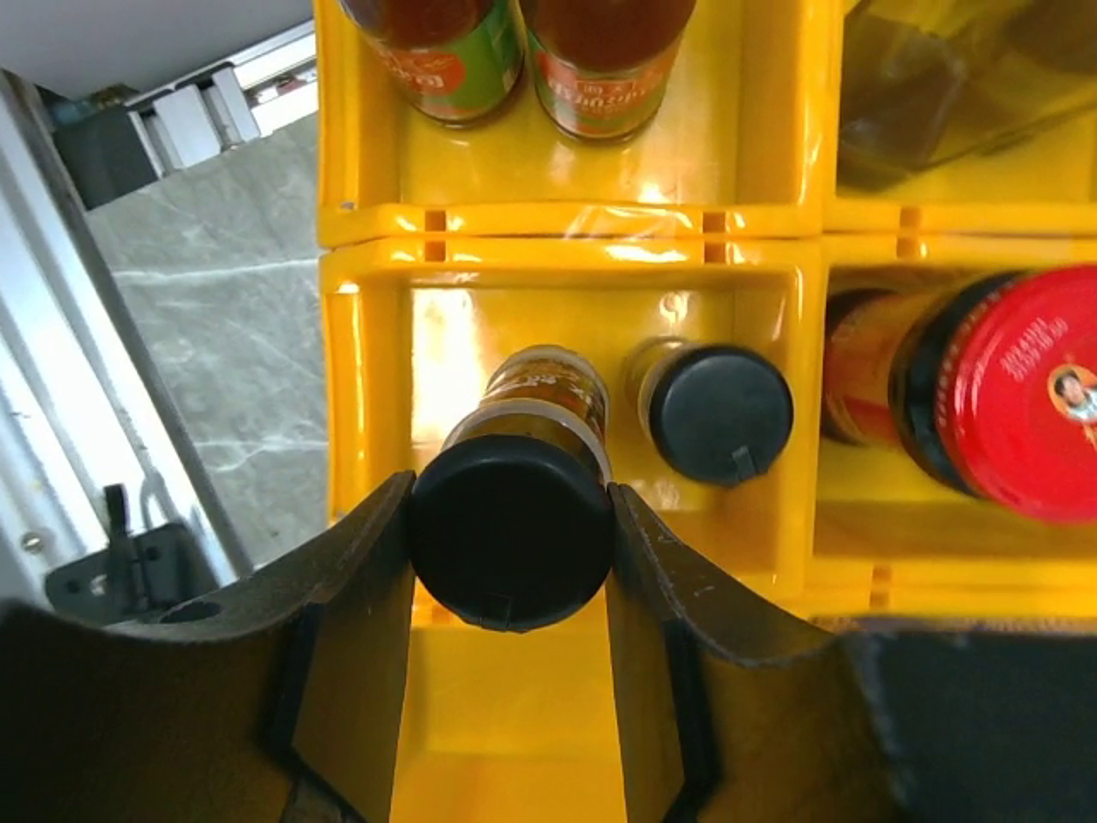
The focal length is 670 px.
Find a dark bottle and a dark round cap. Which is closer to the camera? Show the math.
Dark bottle: pixel (451, 52), depth ≈ 20.8 cm
Dark round cap: pixel (511, 522), depth ≈ 12.4 cm
Comparison: 12.4 < 20.8
Closer: dark round cap
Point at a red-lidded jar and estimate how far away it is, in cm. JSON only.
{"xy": [972, 378], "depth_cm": 16.5}
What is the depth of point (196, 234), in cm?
29.3
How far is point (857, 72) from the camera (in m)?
0.23
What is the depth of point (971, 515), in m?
0.29
